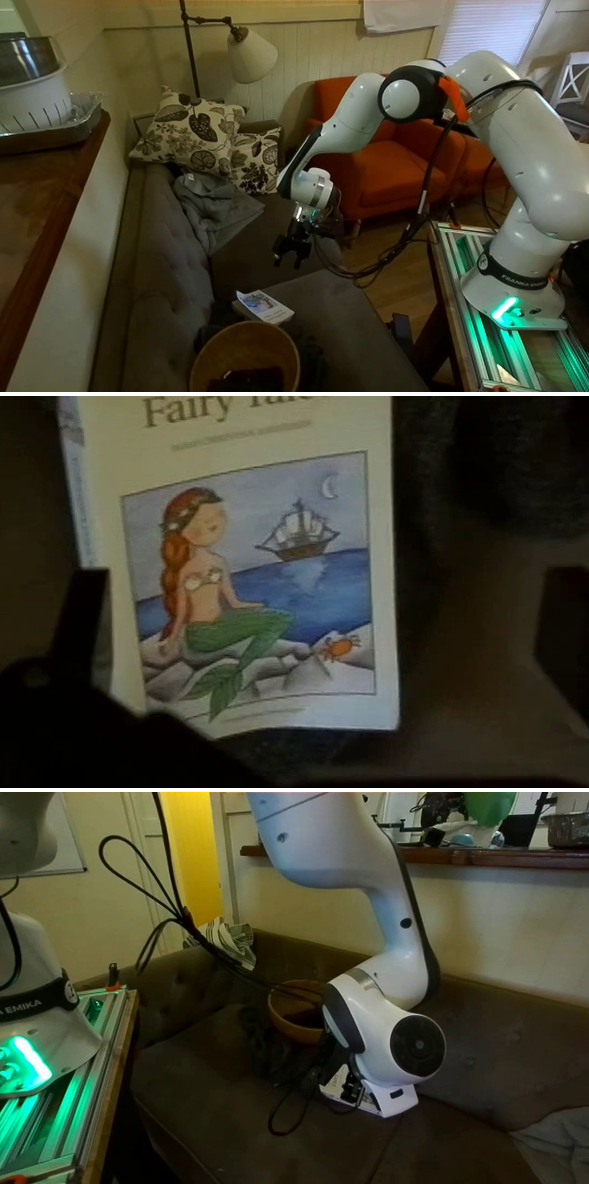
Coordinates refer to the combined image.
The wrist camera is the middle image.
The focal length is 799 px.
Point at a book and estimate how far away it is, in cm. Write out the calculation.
Location: (242, 413)
Edges: (76, 534), (395, 516)
Size in the image = √((395 - 76)² + (534 - 516)²) = 320 px
Actual size ≈ 13.3 cm
Distance = focal length · actual size / size in the image = 799 · 13.3 / 320 = 33.2 cm
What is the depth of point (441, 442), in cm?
34.3
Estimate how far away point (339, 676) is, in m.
0.36
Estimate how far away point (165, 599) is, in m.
0.33
